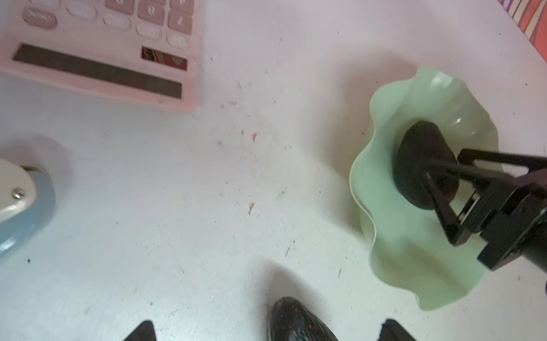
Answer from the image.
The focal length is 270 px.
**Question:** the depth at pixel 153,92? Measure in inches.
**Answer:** It's 7.5 inches away.

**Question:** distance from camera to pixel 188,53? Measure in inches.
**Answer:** Around 8.7 inches.

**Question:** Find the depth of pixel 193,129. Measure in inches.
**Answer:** Looks like 9.5 inches.

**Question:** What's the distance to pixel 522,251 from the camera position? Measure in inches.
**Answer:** I'd say 9.1 inches.

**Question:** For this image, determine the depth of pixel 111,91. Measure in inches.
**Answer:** Looks like 7.0 inches.

